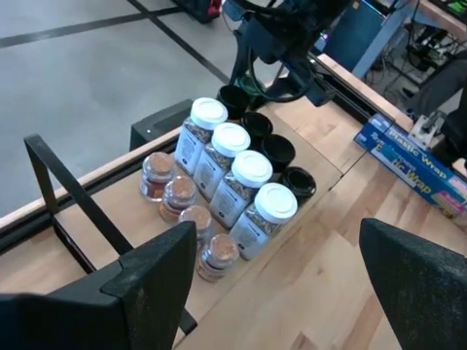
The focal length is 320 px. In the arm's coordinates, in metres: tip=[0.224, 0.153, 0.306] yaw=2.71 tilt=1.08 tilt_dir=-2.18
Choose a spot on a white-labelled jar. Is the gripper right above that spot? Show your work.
White-labelled jar: at (273, 208)
Going straight down, the gripper lands at: (197, 332)
Gap right in the image ≈ 0.072 m
Gap up in the image ≈ 0.131 m
Image right, in the arm's axes = (cos(yaw), sin(yaw)) = (cos(2.71), sin(2.71)) = (-0.908, 0.418)
Image up, in the arm's axes = (-sin(yaw), cos(yaw)) = (-0.418, -0.908)
Move = gap right × image right + gap up × image up = 0.072 × (-0.908, 0.418) + 0.131 × (-0.418, -0.908) = (-0.120, -0.089) m
Target = tip + move = (0.224, 0.153) + (-0.120, -0.089) = (0.104, 0.064) m
Distance to move = √((-0.120)² + (-0.089)²) = 0.149 m
Lined up (within 0.02 m)? 0.149 ≥ 0.02, so no
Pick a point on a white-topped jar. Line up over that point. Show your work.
White-topped jar: at (208, 111)
Going straight down, the gripper lands at: (197, 332)
Gap right in the image ≈ -0.009 m, ignoring height (the point only appears right of the landing spot because of the viewpoint)
Gap up in the image ≈ 0.252 m
Image right, in the arm's axes = (cos(yaw), sin(yaw)) = (cos(2.71), sin(2.71)) = (-0.908, 0.418)
Image up, in the arm's axes = (-sin(yaw), cos(yaw)) = (-0.418, -0.908)
Move = gap right × image right + gap up × image up = -0.009 × (-0.908, 0.418) + 0.252 × (-0.418, -0.908) = (-0.097, -0.233) m
Target = tip + move = (0.224, 0.153) + (-0.097, -0.233) = (0.127, -0.080) m
Distance to move = √((-0.097)² + (-0.233)²) = 0.252 m
Lined up before moving (within 0.02 m)? 0.252 ≥ 0.02, so no
